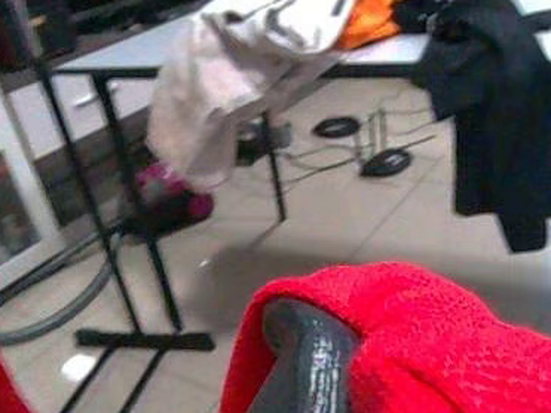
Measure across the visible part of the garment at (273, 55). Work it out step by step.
True size ≈ 18.8 cm
Edge pixels: (214, 0), (305, 85)
Size in pixels = √((305 − 214)² + (85 − 0)²) = 125 px
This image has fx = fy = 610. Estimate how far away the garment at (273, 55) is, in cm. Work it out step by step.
Distance from the camera = focal length × true size / size in pixels = 610 × 18.8 / 125 = 91.7 cm
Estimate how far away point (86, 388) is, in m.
1.302
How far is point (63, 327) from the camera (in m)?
1.488
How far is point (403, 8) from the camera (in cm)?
98.2
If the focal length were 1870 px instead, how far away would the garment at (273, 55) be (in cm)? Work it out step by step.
Distance from the camera = focal length × true size / size in pixels = 1870 × 18.8 / 125 = 281.2 cm
